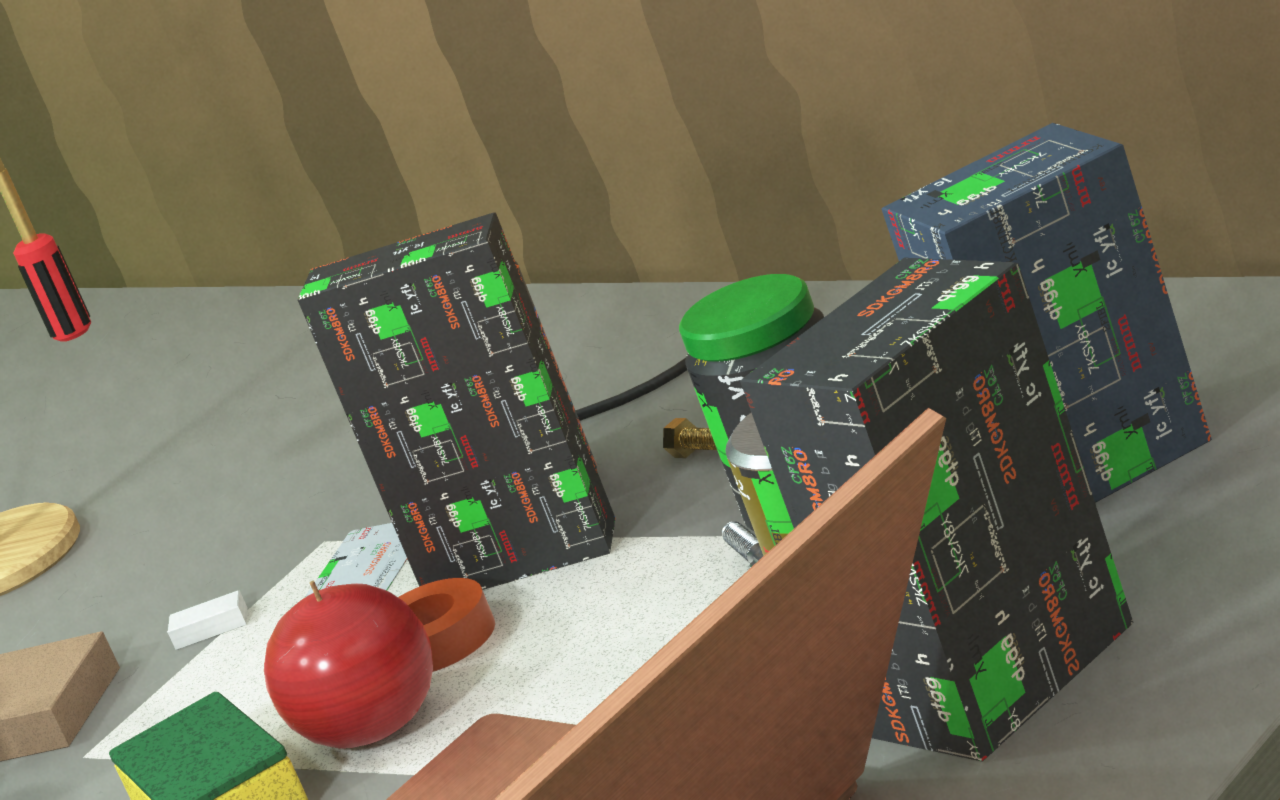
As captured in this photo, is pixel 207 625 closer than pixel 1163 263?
Yes

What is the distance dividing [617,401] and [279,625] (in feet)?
1.116

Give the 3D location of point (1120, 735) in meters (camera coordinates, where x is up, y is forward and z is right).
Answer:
(-0.136, 1.207, 0.195)

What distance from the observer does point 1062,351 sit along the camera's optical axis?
53.83 inches

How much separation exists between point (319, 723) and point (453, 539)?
0.165 meters

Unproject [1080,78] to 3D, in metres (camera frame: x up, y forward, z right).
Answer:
(0.184, 1.703, 0.252)

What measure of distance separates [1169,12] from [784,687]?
26.48 inches

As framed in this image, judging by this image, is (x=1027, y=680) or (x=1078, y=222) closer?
(x=1027, y=680)

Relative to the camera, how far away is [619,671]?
1406 mm

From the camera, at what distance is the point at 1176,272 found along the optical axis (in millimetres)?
1732

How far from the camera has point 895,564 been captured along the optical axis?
1.133 metres

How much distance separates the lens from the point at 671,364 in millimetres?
1730

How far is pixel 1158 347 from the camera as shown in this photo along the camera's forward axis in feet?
4.549

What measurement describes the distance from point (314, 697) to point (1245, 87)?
0.625 metres

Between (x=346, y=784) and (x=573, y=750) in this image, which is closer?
(x=573, y=750)

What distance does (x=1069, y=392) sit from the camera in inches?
54.09

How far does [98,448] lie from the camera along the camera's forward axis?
193.8cm

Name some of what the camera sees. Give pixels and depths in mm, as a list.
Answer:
- box (1075, 289): 1362 mm
